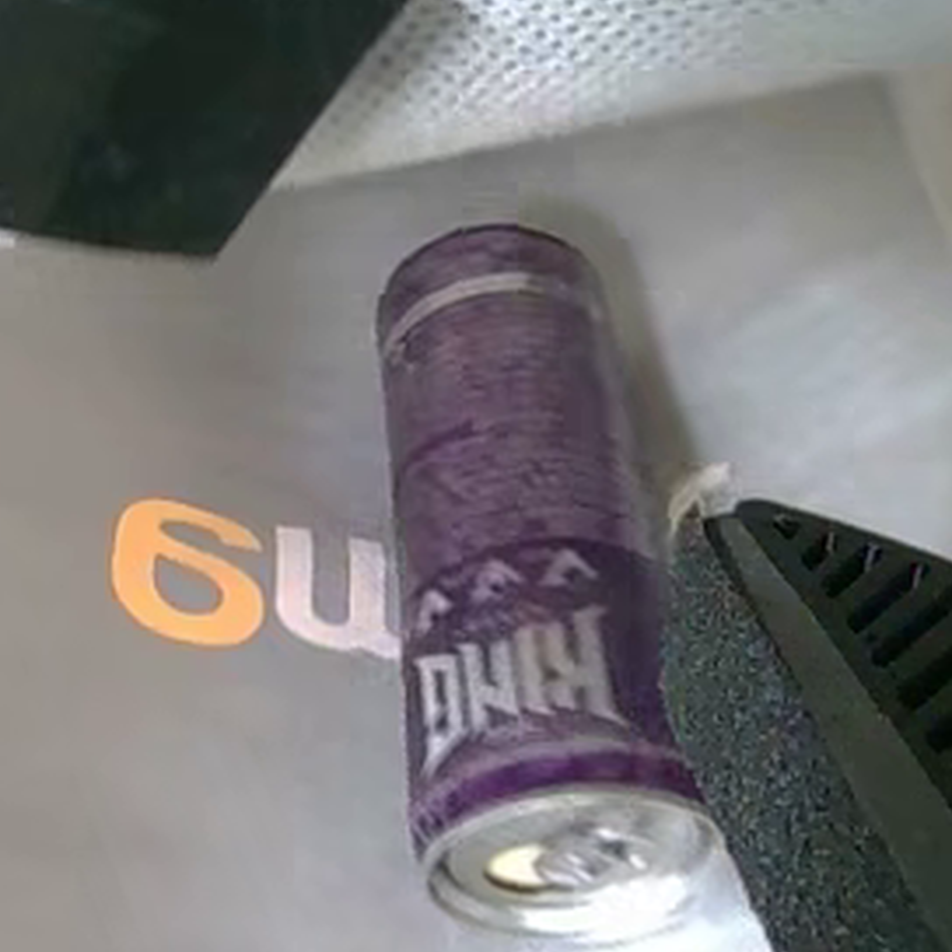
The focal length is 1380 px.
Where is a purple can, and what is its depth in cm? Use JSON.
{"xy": [554, 796], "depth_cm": 22.4}
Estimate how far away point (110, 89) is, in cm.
7.5
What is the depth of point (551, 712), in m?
0.23
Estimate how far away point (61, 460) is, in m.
0.34
